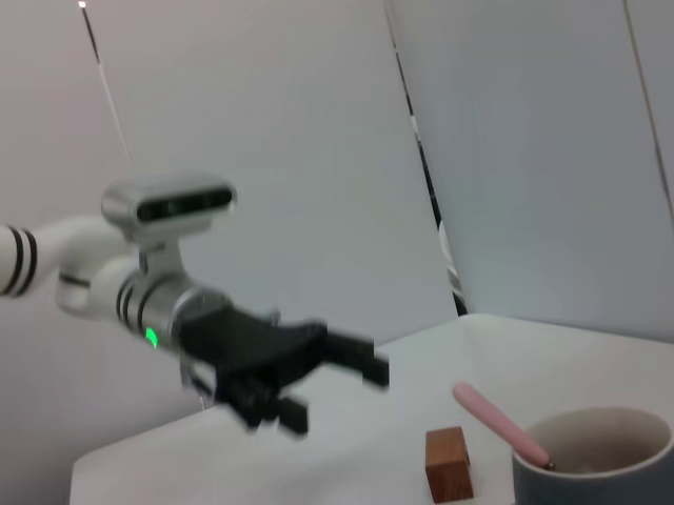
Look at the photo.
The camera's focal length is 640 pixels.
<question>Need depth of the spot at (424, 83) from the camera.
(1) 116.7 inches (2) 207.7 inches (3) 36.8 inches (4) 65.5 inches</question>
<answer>3</answer>
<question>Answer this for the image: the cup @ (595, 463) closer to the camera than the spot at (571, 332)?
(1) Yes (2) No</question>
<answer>1</answer>
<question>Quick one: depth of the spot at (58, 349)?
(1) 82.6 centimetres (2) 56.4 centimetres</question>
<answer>1</answer>
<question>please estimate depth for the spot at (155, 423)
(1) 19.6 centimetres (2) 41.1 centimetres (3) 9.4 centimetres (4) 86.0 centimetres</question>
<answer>4</answer>
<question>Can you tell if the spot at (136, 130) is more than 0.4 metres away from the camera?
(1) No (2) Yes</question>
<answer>2</answer>
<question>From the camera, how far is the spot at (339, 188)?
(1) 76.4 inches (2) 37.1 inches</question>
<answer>2</answer>
